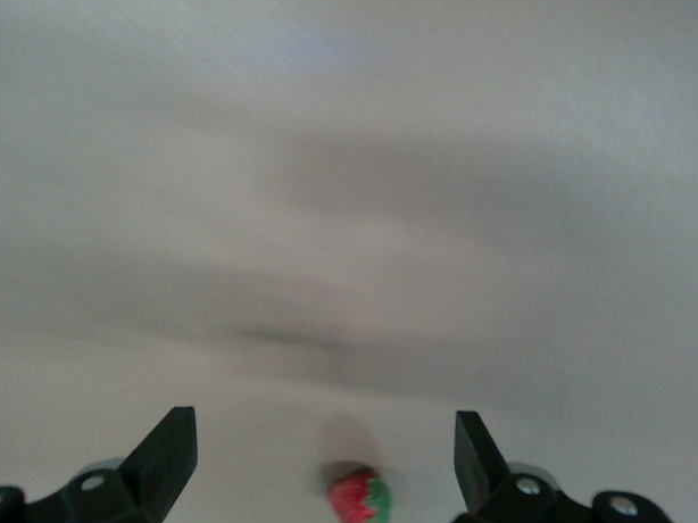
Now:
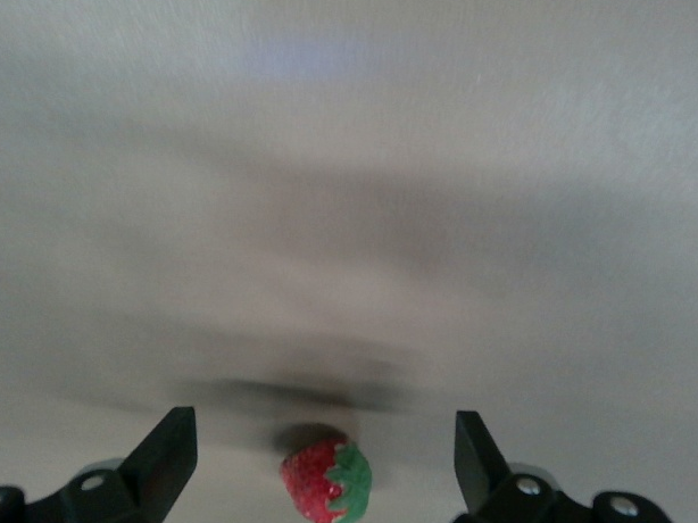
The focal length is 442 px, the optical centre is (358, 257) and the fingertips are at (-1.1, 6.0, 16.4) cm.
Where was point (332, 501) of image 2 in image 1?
[367, 519]
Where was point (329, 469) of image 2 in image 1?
[363, 498]
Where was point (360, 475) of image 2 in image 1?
[385, 501]
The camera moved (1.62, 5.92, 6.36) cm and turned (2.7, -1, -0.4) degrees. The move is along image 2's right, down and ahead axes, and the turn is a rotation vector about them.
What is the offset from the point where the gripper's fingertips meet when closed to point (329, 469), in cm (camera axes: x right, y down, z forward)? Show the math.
Same point in image 1: (363, 498)
Lens distortion: small
Corrected for the turn = (363, 498) rotated by (-2.7, 1, 0.4) degrees = (369, 526)
Disparity in y = 526 - 469 = 57 px
Pixels from centre = 526 - 257 = 269 px
Depth = (focal length * move down - pixels from centre * move ahead) / disparity = (442 * 5.92 - 269 * 6.36) / 57 = (2616.64 - 1710.84) / 57 = 905.8 / 57 = 15.9 cm
Right of the camera = (x - centre x) * depth / focal length = (329 - 358) * 15.9 / 442 = -1.0 cm
Down from the camera = (y - centre y) * depth / focal length = (469 - 257) * 15.9 / 442 = 7.6 cm
From the fingertips = (right, down, depth) - fingertips = (-1.0, 7.6, 15.9) - (-1.1, 6.0, 16.4) = (0.1, 1.6, -0.5) cm
Would closing now pinch that exact spot? maybe
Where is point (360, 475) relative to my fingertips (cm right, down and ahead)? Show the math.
Same point in image 1: (385, 501)
Lens distortion: small
Corrected for the turn = (385, 501) rotated by (-2.7, 1, 0.4) degrees = (392, 529)
Disparity in y = 529 - 475 = 54 px
Pixels from centre = 529 - 257 = 272 px
Depth = (focal length * move down - pixels from centre * move ahead) / disparity = (442 * 5.92 - 272 * 6.36) / 54 = (2616.64 - 1729.92) / 54 = 886.72 / 54 = 16.4 cm
Right of the camera = (x - centre x) * depth / focal length = (360 - 358) * 16.4 / 442 = 0.1 cm
Down from the camera = (y - centre y) * depth / focal length = (475 - 257) * 16.4 / 442 = 8.1 cm
From the fingertips = (right, down, depth) - fingertips = (0.1, 8.1, 16.4) - (-1.1, 6.0, 16.4) = (1.2, 2.1, 0.0) cm
Would closing now pinch that exact spot? no
